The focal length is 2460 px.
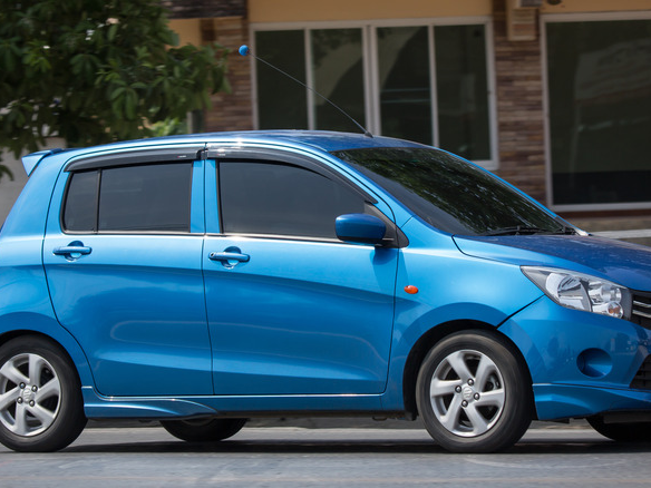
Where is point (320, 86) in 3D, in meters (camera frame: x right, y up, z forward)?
(-0.06, 2.04, 31.81)

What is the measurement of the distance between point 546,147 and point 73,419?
60.2 ft

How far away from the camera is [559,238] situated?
12911 mm

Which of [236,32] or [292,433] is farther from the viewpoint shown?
[236,32]

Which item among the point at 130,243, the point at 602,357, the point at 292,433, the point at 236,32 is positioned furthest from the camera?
the point at 236,32

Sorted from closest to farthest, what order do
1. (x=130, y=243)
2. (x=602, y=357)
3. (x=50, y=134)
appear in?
(x=602, y=357) → (x=130, y=243) → (x=50, y=134)

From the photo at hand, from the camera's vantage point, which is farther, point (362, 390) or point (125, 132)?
point (125, 132)

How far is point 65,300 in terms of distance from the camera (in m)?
14.2

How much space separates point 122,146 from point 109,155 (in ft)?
0.33

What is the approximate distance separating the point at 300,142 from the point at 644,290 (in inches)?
99.8

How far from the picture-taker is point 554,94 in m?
32.0

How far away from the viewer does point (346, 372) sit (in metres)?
12.7

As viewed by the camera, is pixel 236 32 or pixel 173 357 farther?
pixel 236 32

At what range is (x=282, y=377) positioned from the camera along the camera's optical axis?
1300cm

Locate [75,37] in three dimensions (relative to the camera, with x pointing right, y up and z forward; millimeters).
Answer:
(-2006, 1658, 19708)

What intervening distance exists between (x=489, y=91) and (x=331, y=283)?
1938 centimetres

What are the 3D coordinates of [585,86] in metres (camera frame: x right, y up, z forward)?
(3.39, 2.06, 31.97)

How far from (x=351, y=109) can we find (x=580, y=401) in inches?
797

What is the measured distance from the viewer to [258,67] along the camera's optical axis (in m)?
31.9

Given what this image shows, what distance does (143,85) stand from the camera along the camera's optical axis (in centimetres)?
1898

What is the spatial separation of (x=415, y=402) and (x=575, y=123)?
19.7m

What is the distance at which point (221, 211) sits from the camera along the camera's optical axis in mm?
13647

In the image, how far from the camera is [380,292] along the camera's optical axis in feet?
40.9
